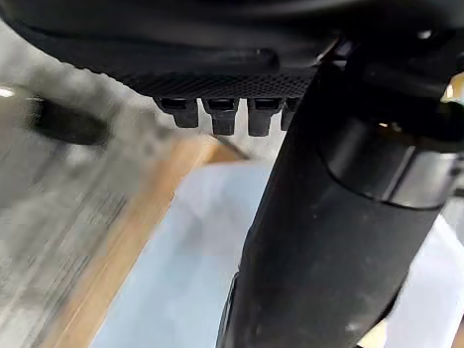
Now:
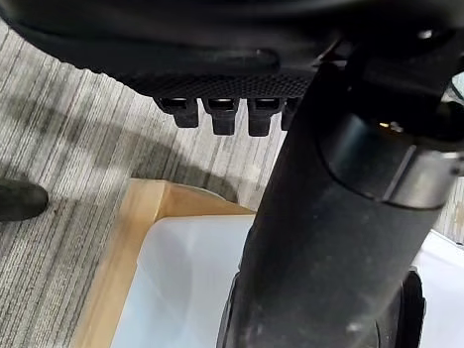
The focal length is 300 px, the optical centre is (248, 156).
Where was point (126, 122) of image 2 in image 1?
hidden
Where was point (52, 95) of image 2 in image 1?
hidden
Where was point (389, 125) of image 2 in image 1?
on the gripper
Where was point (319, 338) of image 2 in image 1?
on the gripper
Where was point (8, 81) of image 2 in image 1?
hidden
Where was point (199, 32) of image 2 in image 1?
on the gripper
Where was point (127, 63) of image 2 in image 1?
on the gripper
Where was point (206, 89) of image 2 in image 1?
on the gripper
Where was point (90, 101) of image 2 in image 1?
hidden
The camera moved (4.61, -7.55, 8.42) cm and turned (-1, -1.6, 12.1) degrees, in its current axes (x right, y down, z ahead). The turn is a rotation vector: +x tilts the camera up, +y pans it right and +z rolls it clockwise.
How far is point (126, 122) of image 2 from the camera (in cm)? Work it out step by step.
Match in image 1: hidden, so can't triangulate
Depth by eye ~ 56.8 cm
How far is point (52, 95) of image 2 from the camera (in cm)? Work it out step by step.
Match in image 1: hidden, so can't triangulate
Depth by eye ~ 50.7 cm
